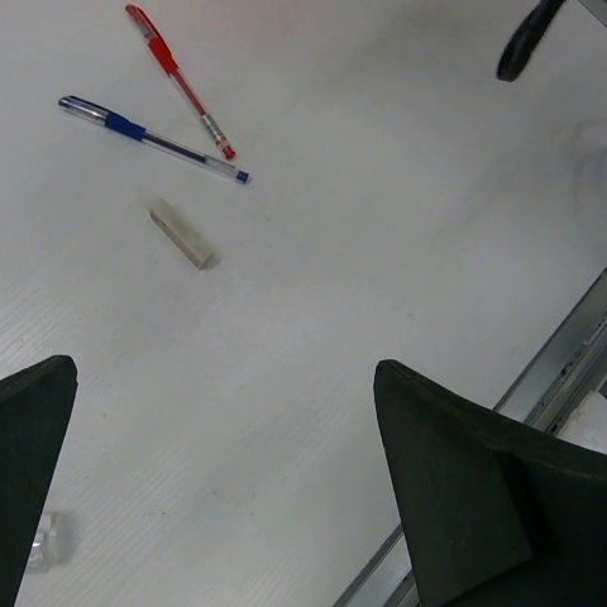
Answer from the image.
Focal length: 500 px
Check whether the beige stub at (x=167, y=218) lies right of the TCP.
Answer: nope
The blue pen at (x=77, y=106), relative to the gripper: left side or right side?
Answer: left
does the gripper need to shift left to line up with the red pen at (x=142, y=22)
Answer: yep
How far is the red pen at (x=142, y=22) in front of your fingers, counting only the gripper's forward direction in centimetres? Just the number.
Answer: 34
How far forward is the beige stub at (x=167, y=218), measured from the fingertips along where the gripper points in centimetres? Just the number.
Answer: 18
